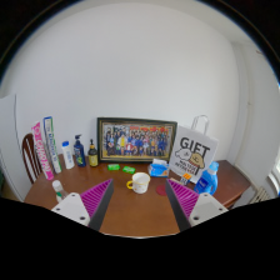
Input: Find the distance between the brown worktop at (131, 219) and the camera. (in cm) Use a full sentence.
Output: In camera coordinates, the brown worktop at (131, 219) has a depth of 39.5 cm.
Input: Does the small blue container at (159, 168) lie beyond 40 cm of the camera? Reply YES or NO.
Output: YES
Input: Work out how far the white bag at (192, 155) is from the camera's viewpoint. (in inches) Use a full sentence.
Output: From the viewpoint of this photo, the white bag at (192, 155) is 25.3 in away.
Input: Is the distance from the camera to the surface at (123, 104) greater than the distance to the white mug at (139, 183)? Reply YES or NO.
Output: YES
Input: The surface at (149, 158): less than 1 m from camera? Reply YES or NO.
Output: YES
